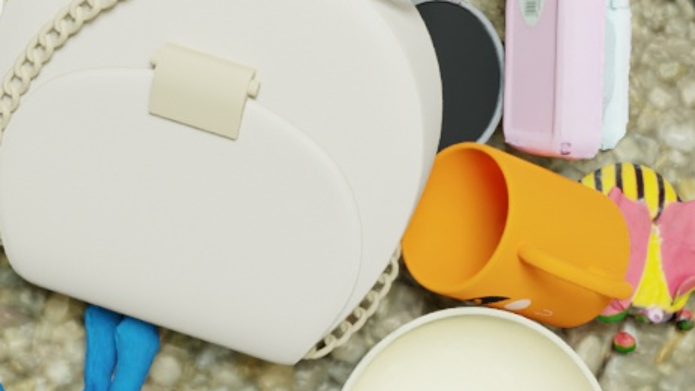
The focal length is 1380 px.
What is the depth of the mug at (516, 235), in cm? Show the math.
Endpoints: (418, 202), (632, 292)
Real size ≈ 11.9 cm
Size in the image = √((632 − 418)² + (292 − 202)²) = 232 px
Distance = focal length × real size / size in the image = 1380 × 11.9 / 232 = 70.8 cm
